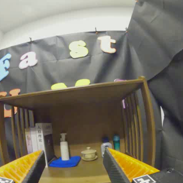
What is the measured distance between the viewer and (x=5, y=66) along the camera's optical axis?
1.131m

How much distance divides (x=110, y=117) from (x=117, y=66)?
723 millimetres

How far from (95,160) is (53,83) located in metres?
0.867

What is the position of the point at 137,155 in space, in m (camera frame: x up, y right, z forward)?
(-0.312, 0.215, 0.445)

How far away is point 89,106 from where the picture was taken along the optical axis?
71.6 cm

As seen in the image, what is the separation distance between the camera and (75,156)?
614 millimetres

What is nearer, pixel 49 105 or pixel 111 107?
pixel 49 105

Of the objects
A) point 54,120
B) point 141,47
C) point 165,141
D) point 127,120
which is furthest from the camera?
point 141,47

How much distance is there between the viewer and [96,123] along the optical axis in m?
0.686

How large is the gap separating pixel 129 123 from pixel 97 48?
1036 mm

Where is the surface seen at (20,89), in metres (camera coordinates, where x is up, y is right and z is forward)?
(0.039, -0.691, 1.065)

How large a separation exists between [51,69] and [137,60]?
0.900m

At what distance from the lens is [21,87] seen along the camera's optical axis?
3.532 feet

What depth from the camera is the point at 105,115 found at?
0.702 meters

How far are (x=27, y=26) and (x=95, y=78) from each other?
2.055 meters

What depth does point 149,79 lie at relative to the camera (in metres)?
1.051

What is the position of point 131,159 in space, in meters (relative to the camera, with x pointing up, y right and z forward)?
(-0.081, 0.047, 0.107)

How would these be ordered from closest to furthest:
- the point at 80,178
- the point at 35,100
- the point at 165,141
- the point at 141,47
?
the point at 80,178 → the point at 35,100 → the point at 165,141 → the point at 141,47

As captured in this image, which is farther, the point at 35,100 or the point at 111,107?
the point at 111,107

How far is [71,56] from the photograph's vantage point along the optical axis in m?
1.262

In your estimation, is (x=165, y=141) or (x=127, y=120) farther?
(x=165, y=141)

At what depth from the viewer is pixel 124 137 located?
0.653 meters

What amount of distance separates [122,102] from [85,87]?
0.367m
